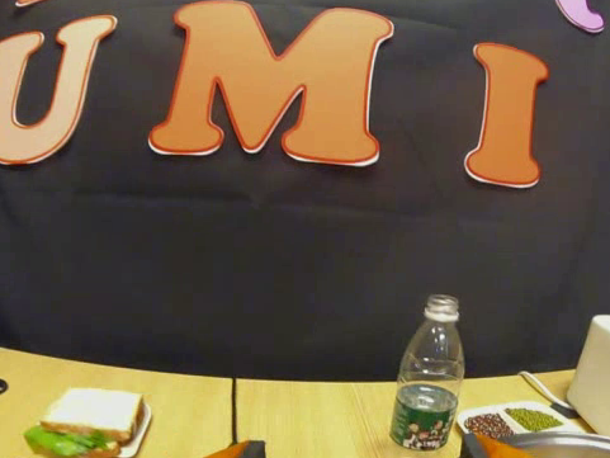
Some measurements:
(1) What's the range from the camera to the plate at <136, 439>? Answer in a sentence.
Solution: The camera is 37.8 centimeters from the plate at <136, 439>.
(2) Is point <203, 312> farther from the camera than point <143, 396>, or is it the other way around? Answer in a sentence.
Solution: I think point <203, 312>.
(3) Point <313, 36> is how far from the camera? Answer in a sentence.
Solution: The camera is 59.0 centimeters from point <313, 36>.
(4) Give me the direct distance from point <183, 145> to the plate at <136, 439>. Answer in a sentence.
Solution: It's about 47.2 centimeters.
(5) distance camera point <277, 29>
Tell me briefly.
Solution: Looks like 59.4 centimeters.
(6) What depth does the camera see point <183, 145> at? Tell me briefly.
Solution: Around 60.4 centimeters.
